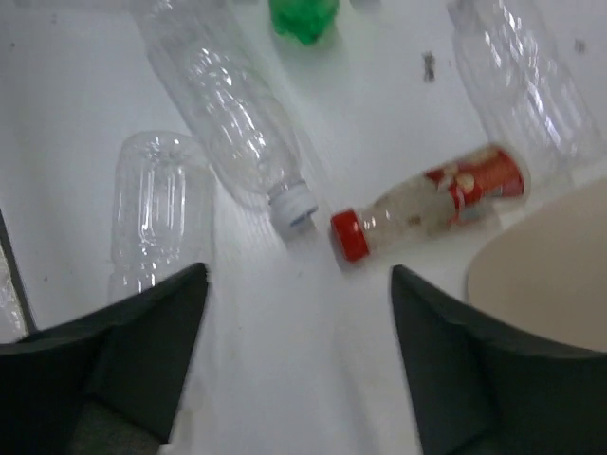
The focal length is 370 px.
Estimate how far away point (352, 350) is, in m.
0.295
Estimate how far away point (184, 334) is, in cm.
12.3
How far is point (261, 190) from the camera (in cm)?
31.2
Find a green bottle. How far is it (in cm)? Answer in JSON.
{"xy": [306, 19], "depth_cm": 31.1}
